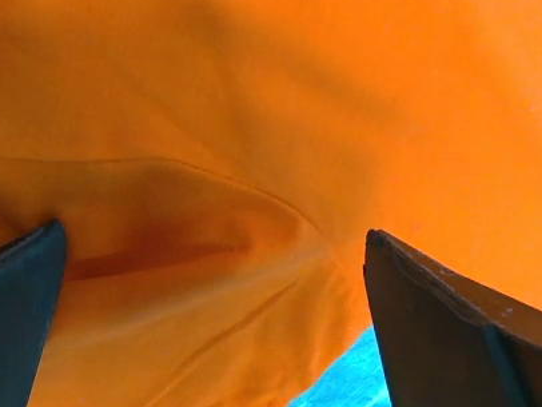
quick q: the spot at (252, 68) farther from cam than the spot at (264, 216)? nope
depth from camera for the spot at (84, 112)
[m] 0.136 meters
Can you estimate how far the spot at (397, 251) is from the spot at (84, 112)? [m] 0.088 meters
Which is the closer of the two, the spot at (239, 84) or the spot at (315, 380)? the spot at (239, 84)
How far does the spot at (219, 103) lie from the point of view of this shot? [m] 0.153 meters
